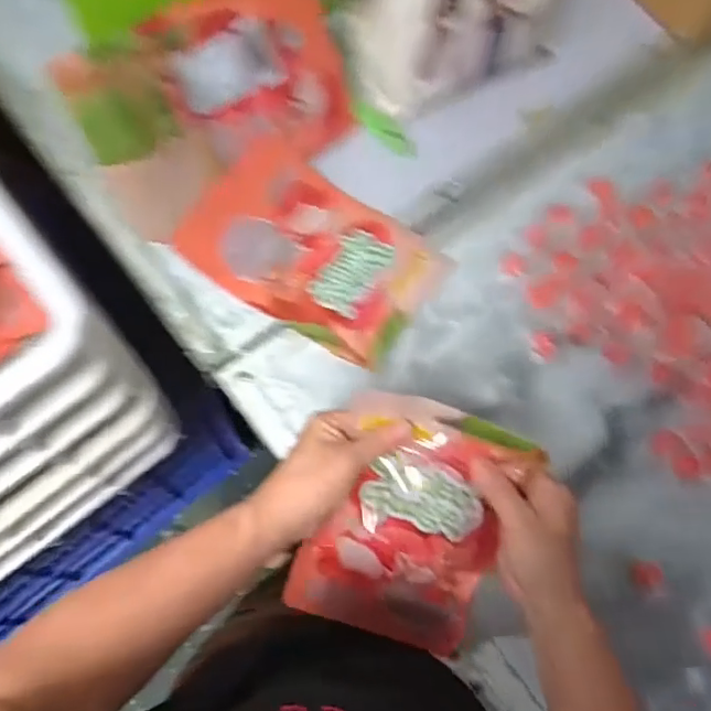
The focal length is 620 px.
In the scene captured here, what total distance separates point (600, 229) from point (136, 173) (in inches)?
19.72

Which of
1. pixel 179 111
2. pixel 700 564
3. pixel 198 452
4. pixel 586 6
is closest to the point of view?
pixel 700 564

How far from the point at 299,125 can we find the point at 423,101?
0.516 feet

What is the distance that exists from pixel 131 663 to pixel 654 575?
450mm

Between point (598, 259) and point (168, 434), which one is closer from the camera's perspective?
point (598, 259)

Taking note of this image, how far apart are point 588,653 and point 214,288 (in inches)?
18.95

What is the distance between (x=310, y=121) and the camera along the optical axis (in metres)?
0.680

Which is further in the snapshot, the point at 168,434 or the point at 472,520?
the point at 168,434

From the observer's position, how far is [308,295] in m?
0.643

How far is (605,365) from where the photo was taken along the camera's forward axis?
620 mm

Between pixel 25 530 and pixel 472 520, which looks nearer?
pixel 472 520

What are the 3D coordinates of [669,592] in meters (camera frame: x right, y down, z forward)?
(0.287, 0.218, 0.544)

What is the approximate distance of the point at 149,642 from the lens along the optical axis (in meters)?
0.376

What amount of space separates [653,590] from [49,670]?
0.494m

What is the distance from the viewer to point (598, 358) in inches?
24.59

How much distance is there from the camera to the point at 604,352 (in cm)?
62.3

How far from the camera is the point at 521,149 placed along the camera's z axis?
0.720 meters

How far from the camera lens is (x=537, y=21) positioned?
26.99 inches

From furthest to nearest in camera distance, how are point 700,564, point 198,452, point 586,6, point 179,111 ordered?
1. point 198,452
2. point 586,6
3. point 179,111
4. point 700,564

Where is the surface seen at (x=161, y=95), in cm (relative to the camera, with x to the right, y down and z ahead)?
(-17.8, -23.5, 60.3)

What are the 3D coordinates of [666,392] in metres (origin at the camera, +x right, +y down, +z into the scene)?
(0.301, 0.039, 0.600)

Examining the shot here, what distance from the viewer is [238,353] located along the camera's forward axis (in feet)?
2.071

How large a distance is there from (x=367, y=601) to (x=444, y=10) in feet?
1.830
